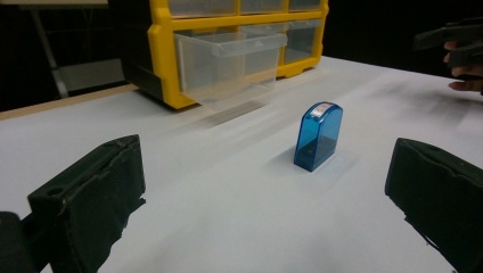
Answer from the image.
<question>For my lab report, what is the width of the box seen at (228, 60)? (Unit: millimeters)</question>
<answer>Approximately 130 millimeters.</answer>
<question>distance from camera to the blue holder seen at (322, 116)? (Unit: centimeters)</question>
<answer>Approximately 22.0 centimeters.</answer>
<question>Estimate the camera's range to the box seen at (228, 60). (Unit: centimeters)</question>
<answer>Approximately 27.6 centimeters.</answer>
